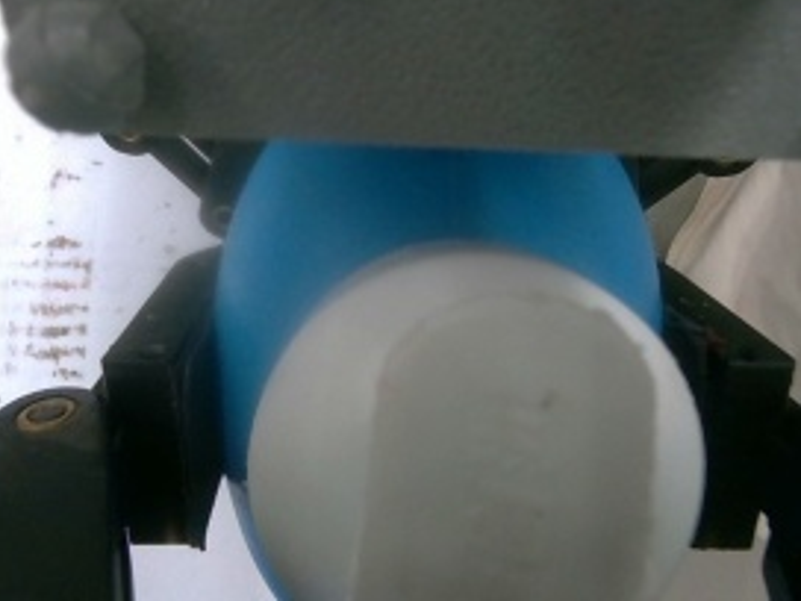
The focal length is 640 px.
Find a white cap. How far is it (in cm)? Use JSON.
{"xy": [475, 446], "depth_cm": 5.8}
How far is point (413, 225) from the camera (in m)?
0.074
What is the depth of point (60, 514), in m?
0.057
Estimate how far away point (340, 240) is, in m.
0.075
